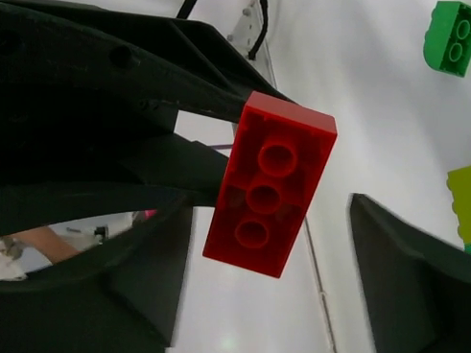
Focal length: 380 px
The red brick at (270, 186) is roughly 1.2 in across.
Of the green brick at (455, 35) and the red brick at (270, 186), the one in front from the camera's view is the red brick.
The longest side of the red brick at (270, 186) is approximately 2.6 in.
